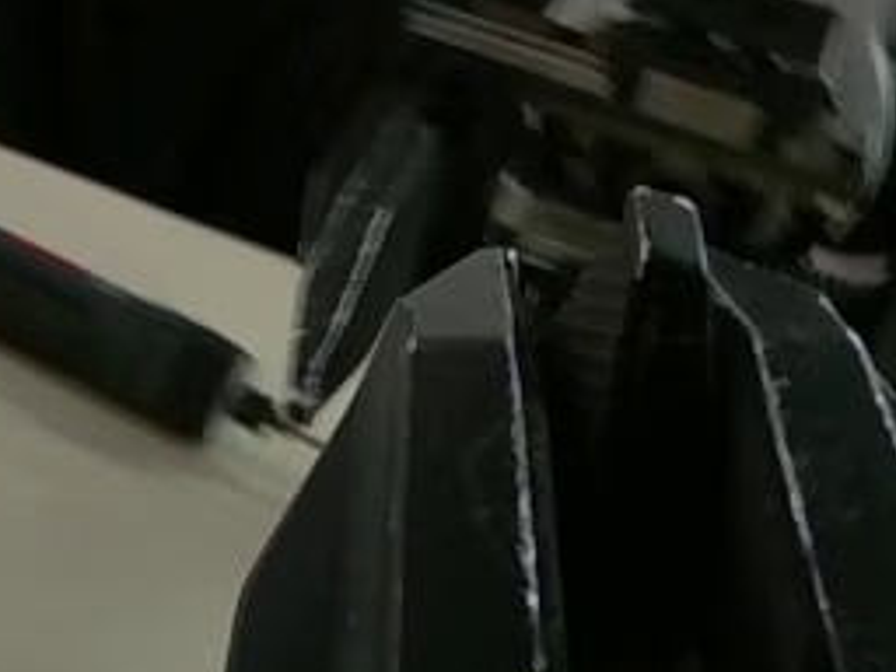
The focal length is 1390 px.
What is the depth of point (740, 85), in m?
0.205
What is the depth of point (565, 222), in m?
0.221
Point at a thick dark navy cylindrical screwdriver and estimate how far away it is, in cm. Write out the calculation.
Location: (152, 362)
Edges: (18, 350), (64, 260)
Span in pixels = √((64 - 18)² + (350 - 260)²) = 101 px
Actual span ≈ 3.7 cm
Distance from the camera = focal length × actual span / span in pixels = 1390 × 3.7 / 101 = 50.9 cm
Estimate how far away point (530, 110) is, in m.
0.222
